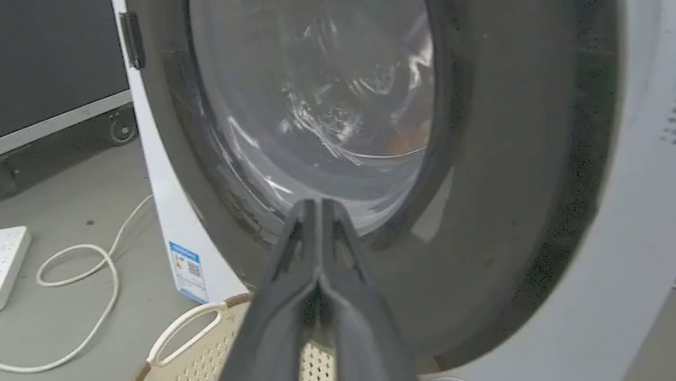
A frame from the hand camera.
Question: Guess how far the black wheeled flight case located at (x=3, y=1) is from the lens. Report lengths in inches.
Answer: Looks like 35.8 in.

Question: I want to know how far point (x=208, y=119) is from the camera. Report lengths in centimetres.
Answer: 49.9 cm.

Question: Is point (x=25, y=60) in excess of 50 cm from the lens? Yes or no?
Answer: yes

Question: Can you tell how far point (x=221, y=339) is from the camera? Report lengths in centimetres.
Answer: 58.0 cm from the camera.

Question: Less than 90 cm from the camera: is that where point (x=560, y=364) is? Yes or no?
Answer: yes

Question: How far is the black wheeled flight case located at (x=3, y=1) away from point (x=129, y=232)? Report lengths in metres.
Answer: Around 0.581 m, point to point.

